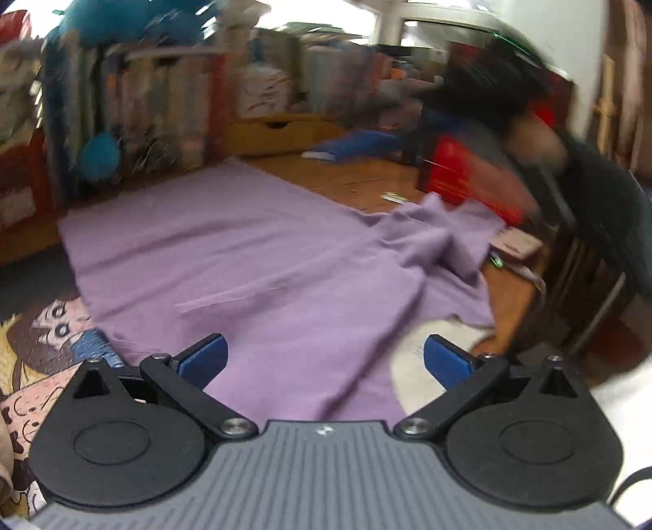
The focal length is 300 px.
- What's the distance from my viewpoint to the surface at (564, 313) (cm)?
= 76.4
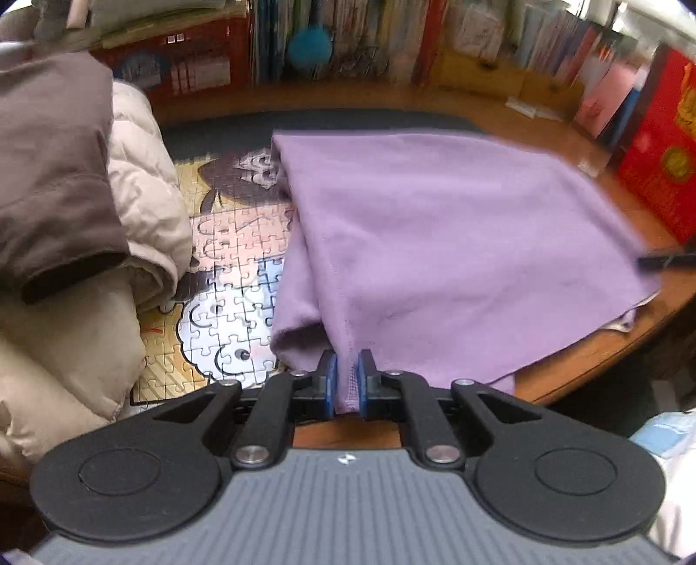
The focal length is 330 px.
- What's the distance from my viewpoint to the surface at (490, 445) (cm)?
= 6.1
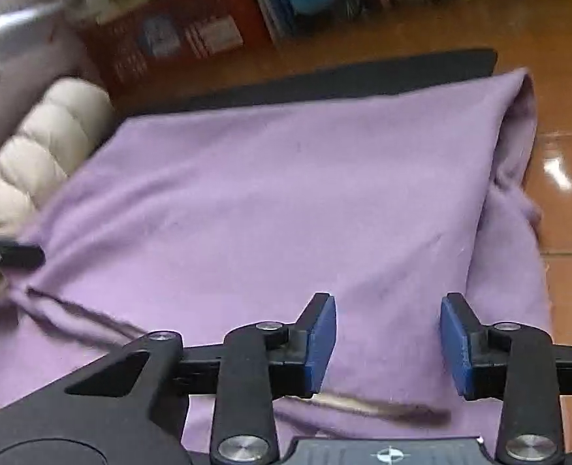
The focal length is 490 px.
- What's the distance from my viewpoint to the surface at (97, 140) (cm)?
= 56.7
